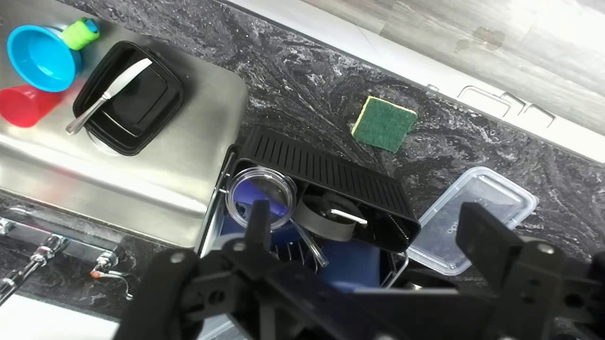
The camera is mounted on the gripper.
What's the range from the camera to the red cup at (27, 105) (centimetres)? Number only.
=> 66.0
What's the distance between the knife at (112, 90) and the red cup at (27, 105) (centimetres)? Number only.
=> 15.1
Any idea how far the black tray at (149, 91) is from the metal sink at (203, 123) (centimetres)? Number only.
=> 12.1
Which is nearest the camera out of point (209, 59) and point (100, 234)?
=> point (209, 59)
How far off is the black tray at (149, 91) from whoever took this picture (centimetres)? Number only.
=> 70.0
Which sits further from the lens, point (390, 297) or the metal sink at (203, 123)?
=> metal sink at (203, 123)
The knife at (112, 90) — depth (centimetres)? Number only.
=> 69.0
need distance the blue dish at (44, 58) to point (56, 59)
[centimetres] Number only.
=> 2.2
